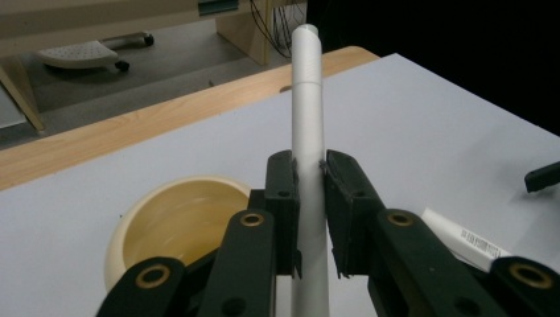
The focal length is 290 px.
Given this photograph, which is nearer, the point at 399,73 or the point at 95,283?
the point at 95,283

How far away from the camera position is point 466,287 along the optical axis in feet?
0.16

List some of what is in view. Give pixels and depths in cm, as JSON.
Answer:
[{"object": "long white pen", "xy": [308, 124], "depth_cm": 9.9}]

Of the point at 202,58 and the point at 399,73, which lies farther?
the point at 202,58

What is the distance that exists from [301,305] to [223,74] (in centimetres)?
168.3

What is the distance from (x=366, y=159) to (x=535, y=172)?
0.18 m

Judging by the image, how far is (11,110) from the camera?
43.31 inches

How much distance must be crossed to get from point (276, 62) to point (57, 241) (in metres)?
1.70

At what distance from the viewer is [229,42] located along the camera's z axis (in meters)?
1.95

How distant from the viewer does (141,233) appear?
0.18 metres

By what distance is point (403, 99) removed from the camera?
466 mm

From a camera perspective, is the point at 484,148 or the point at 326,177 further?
the point at 484,148

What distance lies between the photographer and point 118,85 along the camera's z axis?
1.50 metres

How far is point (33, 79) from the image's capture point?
4.839 feet

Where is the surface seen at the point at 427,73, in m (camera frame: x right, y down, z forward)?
(0.277, -0.161, 0.539)

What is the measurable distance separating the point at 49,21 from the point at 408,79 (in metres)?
1.26

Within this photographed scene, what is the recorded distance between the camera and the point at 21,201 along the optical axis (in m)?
0.28

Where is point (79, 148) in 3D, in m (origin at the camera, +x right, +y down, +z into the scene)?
(-0.259, -0.013, 0.367)
